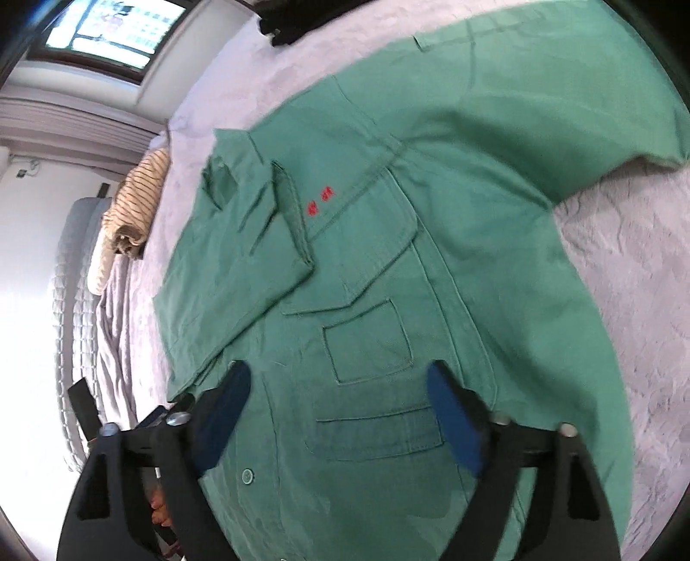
The spot at (182, 233) is how far from the camera? Answer in millimetres. Format: JSON
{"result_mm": 398}
The spot at (421, 422) is how far from the camera? Answer in millimetres. Format: JSON
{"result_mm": 119}
The spot at (263, 254) is how far from the camera? Answer in millimetres. Format: JSON
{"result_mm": 223}
The spot at (338, 294) is how far from the camera? Answer in millimetres. Format: JSON
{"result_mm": 168}
The spot at (126, 360) is how far from the camera? Answer in millimetres. Format: JSON
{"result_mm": 689}
The spot at (496, 194) is how far from the camera? Answer in millimetres. Format: JSON
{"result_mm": 107}
Depth of the spot at (468, 376) from the viewer? Answer in millimetres. Format: JSON
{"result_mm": 113}
